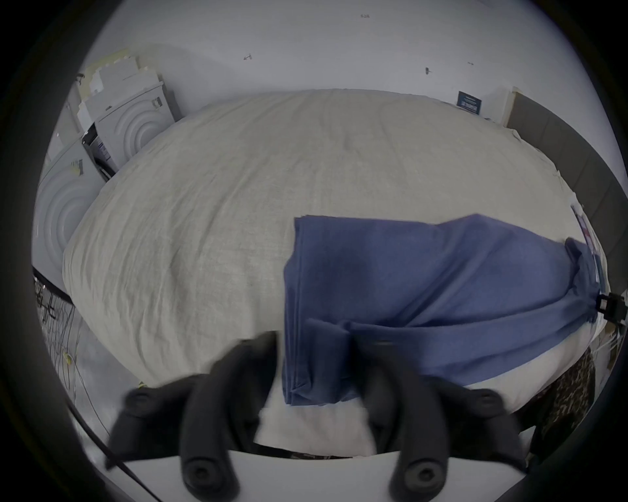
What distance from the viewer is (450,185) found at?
0.670ft

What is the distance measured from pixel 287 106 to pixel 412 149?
0.399 m

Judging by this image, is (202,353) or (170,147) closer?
(202,353)

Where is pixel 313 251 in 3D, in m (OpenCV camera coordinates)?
(-0.001, 0.000, 0.176)

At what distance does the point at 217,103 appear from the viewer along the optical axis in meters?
0.810

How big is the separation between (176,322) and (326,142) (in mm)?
312

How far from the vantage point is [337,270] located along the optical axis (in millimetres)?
169

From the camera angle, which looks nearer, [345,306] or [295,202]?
[345,306]

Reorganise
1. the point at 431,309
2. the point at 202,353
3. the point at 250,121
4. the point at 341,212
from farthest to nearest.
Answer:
the point at 250,121, the point at 341,212, the point at 431,309, the point at 202,353

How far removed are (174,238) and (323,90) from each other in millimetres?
890

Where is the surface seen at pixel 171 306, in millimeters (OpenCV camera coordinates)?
(-136, 52, 138)

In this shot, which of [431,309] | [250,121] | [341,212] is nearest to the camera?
[431,309]

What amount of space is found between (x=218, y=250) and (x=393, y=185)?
21.0cm

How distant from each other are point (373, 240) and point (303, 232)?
6.9 cm

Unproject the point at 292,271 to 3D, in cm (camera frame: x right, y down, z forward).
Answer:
(-1.9, 1.7, 15.6)

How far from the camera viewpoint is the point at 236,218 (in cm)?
19.1

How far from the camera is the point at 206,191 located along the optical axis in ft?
0.746

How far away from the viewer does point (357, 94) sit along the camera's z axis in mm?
543

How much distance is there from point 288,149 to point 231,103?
0.803 metres

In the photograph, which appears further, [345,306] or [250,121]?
[250,121]

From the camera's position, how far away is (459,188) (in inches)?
7.93

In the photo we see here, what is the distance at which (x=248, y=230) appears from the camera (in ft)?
0.591

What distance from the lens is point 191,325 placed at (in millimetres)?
128
